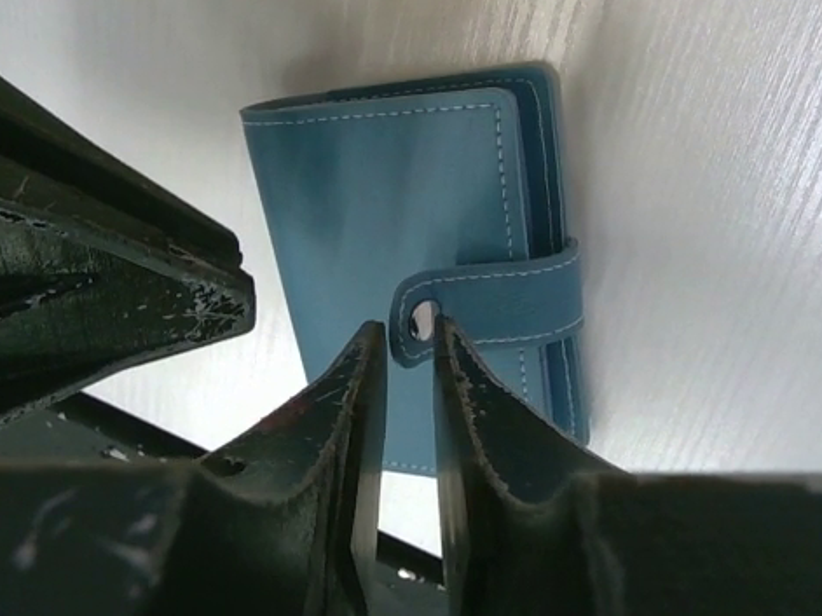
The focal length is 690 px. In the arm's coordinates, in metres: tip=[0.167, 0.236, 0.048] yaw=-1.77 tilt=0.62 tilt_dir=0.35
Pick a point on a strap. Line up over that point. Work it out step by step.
Strap: at (506, 304)
Where the gripper would land: (436, 302)
Offset right in the picture: about 0.016 m
Offset up in the picture: about 0.001 m
Picture right, in the arm's axes = (cos(yaw), sin(yaw)) = (cos(-1.77), sin(-1.77)) = (-0.198, -0.980)
Picture up, in the arm's axes = (-sin(yaw), cos(yaw)) = (0.980, -0.198)
Move = offset right * picture right + offset up * picture up = 0.016 * (-0.198, -0.980) + 0.001 * (0.980, -0.198) = (-0.002, -0.016) m
Target = tip + move = (0.167, 0.236) + (-0.002, -0.016) = (0.165, 0.220) m
Length of the move = sqrt((-0.002)^2 + (-0.016)^2) = 0.016 m
Lined up before the move (within 0.02 m)? 0.016 < 0.02, so yes
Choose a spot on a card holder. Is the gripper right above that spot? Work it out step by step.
Card holder: at (414, 192)
Where the gripper would land: (436, 302)
Offset right in the picture: about -0.008 m
Offset up in the picture: about 0.025 m
Picture right, in the arm's axes = (cos(yaw), sin(yaw)) = (cos(-1.77), sin(-1.77)) = (-0.198, -0.980)
Picture up, in the arm's axes = (-sin(yaw), cos(yaw)) = (0.980, -0.198)
Move = offset right * picture right + offset up * picture up = -0.008 * (-0.198, -0.980) + 0.025 * (0.980, -0.198) = (0.026, 0.003) m
Target = tip + move = (0.167, 0.236) + (0.026, 0.003) = (0.193, 0.239) m
Length of the move = sqrt(0.026^2 + 0.003^2) = 0.026 m
Lined up (within 0.02 m)? 0.026 >= 0.02, so no
